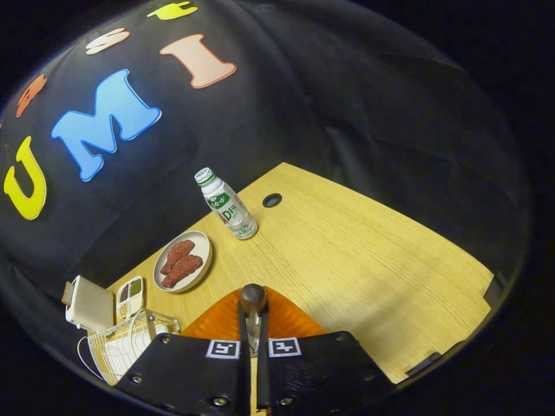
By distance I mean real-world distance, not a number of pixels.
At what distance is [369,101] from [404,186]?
0.355 meters

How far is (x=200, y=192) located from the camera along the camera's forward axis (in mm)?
597

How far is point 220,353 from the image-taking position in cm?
5.3

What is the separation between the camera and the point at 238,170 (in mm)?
630

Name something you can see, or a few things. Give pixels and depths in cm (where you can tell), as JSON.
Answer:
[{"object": "small divided tray", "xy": [130, 295], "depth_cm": 37.7}, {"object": "white box", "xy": [88, 303]}, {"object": "spoon", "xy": [254, 299]}, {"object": "white wire dish rack", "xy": [119, 347]}, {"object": "orange ribbed plate", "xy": [220, 320], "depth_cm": 8.6}, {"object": "white bottle", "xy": [228, 205], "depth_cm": 36.2}]

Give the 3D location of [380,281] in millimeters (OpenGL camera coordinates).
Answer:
(159, -122, -235)

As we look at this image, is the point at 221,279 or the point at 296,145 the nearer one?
the point at 221,279

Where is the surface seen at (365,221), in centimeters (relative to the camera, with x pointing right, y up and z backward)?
(17.1, -2.7, -34.0)

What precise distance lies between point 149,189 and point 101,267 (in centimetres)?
44.0

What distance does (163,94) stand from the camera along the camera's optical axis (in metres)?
0.391

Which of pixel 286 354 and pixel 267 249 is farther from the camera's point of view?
pixel 267 249

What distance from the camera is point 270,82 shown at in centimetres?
52.3

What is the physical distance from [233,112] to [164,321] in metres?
0.696

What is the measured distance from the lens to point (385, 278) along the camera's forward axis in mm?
235

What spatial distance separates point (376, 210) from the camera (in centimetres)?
34.8

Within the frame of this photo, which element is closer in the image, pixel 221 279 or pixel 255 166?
pixel 221 279

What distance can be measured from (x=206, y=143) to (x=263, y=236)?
15.06 inches

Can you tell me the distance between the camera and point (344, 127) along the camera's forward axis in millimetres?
609
